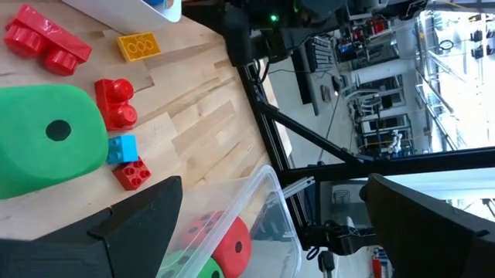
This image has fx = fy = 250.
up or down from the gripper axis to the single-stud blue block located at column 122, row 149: down
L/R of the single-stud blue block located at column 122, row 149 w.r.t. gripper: left
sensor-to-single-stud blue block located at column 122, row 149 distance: 291 mm
